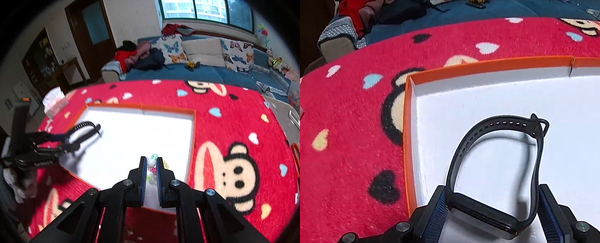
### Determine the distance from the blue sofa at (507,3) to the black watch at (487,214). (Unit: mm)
1413 mm

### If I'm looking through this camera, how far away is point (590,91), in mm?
186 mm

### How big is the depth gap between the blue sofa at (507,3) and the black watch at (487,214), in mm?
1046 mm

